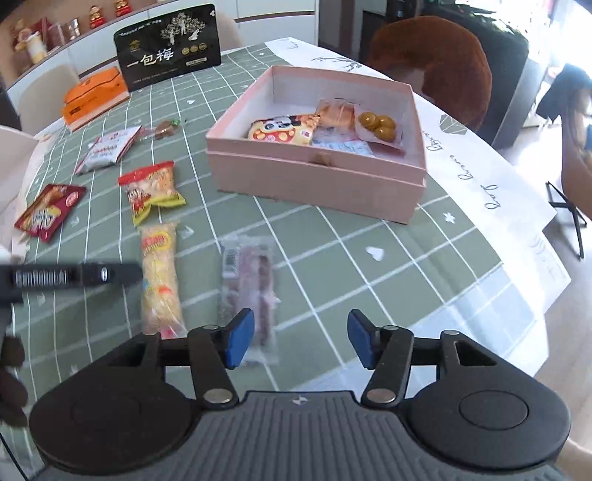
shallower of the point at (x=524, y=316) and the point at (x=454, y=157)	The point at (x=524, y=316)
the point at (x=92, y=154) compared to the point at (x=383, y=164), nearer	The point at (x=383, y=164)
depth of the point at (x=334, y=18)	2.386 meters
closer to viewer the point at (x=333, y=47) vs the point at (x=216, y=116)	The point at (x=216, y=116)
